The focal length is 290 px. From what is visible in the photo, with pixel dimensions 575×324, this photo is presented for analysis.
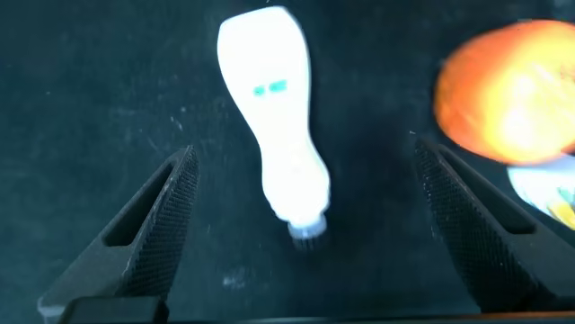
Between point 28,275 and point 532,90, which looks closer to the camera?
point 532,90

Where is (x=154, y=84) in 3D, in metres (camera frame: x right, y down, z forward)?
(-0.081, -0.049, 0.186)

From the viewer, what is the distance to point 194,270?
23.4cm

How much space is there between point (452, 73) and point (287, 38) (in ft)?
0.31

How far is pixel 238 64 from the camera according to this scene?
0.15 metres

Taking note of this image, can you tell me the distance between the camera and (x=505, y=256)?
7.2cm

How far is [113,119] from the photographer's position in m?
0.19

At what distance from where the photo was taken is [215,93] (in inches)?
7.42

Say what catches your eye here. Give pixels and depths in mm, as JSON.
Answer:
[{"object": "wavy bottle", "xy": [273, 117], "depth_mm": 162}]

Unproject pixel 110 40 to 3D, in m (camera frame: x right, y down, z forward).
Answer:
(-0.105, -0.074, 0.176)

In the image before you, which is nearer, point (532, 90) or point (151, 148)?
point (532, 90)

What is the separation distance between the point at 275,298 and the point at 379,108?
17.6 centimetres

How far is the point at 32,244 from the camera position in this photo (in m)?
0.22

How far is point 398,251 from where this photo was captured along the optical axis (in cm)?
23.5

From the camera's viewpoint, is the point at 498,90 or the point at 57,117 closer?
the point at 498,90

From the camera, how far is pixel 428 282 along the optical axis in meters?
0.25

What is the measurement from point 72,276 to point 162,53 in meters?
0.15

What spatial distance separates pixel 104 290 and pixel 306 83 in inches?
5.33
